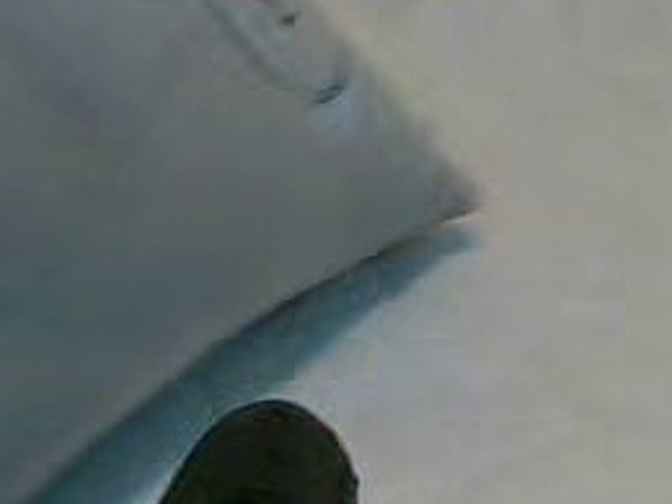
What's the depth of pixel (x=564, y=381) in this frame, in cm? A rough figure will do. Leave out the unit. 37
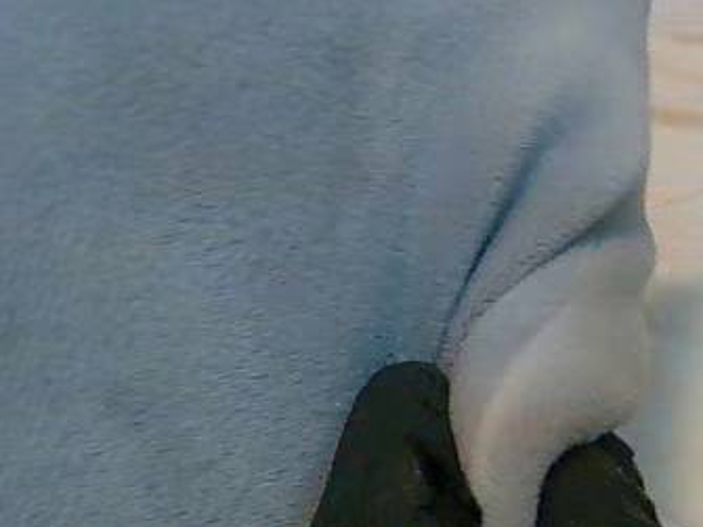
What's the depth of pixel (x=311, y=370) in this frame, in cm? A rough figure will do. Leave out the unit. 10
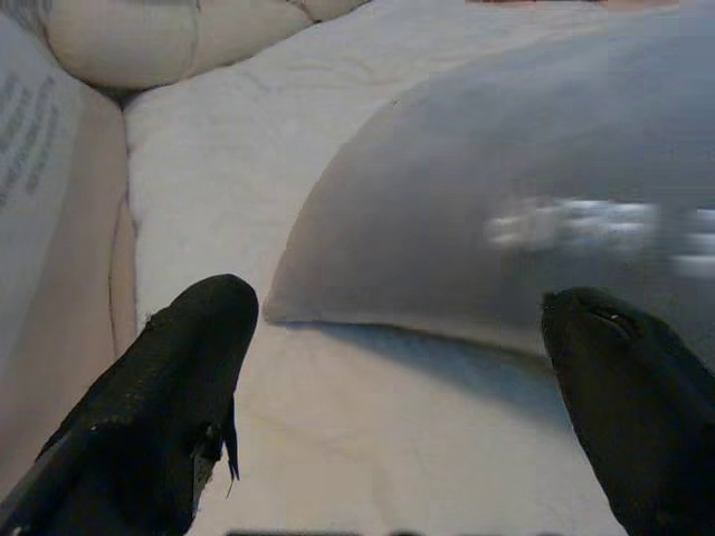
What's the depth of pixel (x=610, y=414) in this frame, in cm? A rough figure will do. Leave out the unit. 8
